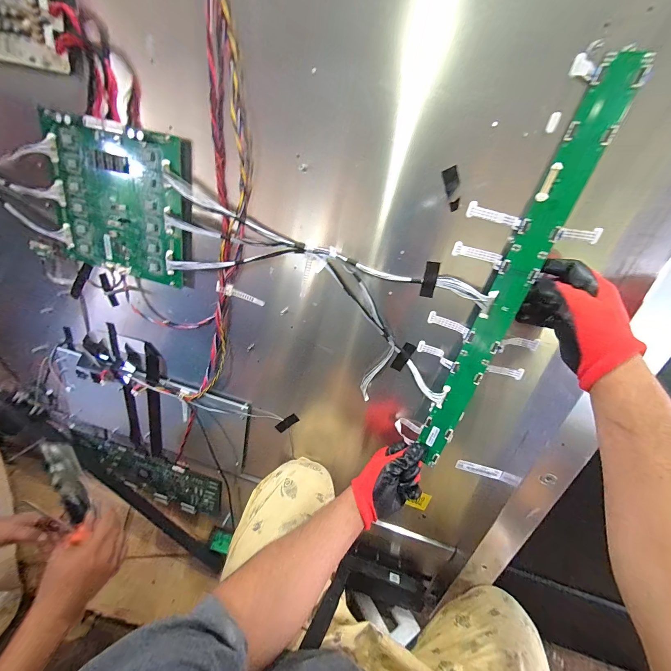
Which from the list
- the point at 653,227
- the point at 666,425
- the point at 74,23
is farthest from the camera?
the point at 74,23

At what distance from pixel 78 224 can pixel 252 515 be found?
557 mm

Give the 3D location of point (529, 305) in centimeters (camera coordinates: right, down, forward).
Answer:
(25.8, -4.0, 39.7)

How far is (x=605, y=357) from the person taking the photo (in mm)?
291

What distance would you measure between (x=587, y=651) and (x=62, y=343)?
4.201 ft

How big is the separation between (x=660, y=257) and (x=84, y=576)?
0.815 metres

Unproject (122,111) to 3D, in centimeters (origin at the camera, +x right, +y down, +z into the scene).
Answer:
(-30.5, -32.1, 42.7)

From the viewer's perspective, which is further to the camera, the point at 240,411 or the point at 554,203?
the point at 240,411

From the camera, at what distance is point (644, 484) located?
252 mm

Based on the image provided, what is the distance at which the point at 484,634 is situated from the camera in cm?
46.7

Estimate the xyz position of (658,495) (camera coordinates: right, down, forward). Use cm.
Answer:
(26.3, 13.0, 24.2)

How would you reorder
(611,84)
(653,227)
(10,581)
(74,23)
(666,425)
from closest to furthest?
(666,425)
(611,84)
(653,227)
(74,23)
(10,581)

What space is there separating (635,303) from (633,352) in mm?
98

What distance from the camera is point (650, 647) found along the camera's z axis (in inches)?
8.98

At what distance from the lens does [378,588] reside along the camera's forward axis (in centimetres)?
67.0

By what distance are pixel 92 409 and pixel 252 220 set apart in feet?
1.896

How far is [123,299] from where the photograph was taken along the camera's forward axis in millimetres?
529

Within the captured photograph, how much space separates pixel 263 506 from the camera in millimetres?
495

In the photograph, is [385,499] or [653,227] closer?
[653,227]

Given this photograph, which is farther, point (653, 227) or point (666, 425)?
point (653, 227)

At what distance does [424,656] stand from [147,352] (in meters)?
0.703

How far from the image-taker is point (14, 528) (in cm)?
57.2

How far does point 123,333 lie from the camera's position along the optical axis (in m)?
0.578
